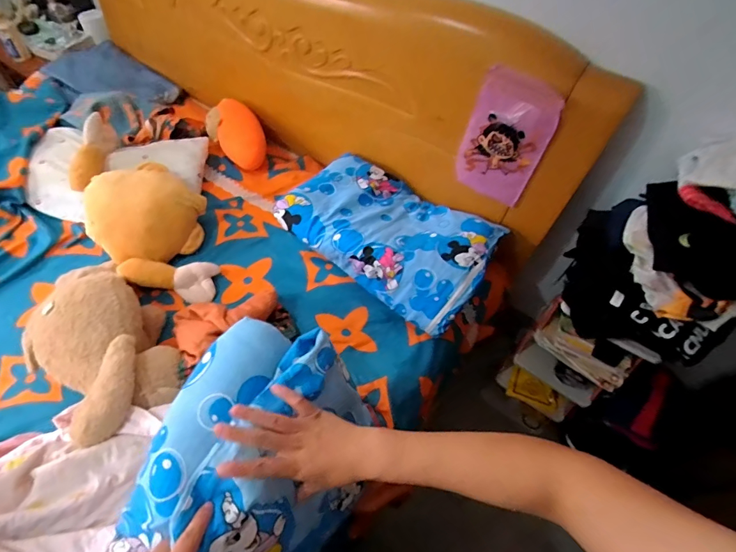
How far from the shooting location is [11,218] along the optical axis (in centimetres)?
114.6

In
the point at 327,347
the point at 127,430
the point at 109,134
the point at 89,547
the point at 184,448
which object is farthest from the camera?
the point at 109,134

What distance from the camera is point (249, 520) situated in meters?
0.413

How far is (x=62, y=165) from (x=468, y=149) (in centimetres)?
117.4

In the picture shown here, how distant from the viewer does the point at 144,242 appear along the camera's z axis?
3.401ft

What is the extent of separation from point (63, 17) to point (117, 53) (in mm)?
472

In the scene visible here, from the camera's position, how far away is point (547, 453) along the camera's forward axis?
0.372m

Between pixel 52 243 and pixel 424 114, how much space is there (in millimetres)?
1101

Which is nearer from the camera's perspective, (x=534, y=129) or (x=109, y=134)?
(x=534, y=129)

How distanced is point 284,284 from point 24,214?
80.9cm

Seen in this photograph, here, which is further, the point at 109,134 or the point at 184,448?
the point at 109,134

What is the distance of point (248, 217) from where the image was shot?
1223mm

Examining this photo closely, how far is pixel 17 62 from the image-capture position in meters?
1.678

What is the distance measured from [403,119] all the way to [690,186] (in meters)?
0.689

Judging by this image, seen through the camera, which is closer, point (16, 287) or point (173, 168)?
point (16, 287)

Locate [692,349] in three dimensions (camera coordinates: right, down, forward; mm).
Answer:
(702, 158, 850)

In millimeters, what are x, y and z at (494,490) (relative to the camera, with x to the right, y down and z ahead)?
(122, 208, 380)

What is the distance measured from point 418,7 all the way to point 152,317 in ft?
3.149

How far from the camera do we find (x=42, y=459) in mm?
700

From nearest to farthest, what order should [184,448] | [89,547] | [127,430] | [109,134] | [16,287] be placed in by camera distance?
[184,448] → [89,547] → [127,430] → [16,287] → [109,134]

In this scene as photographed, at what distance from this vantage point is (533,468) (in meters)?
0.367

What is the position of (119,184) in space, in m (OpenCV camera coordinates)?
(-0.666, -0.246, 1.055)

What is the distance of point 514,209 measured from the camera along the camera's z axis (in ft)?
3.608
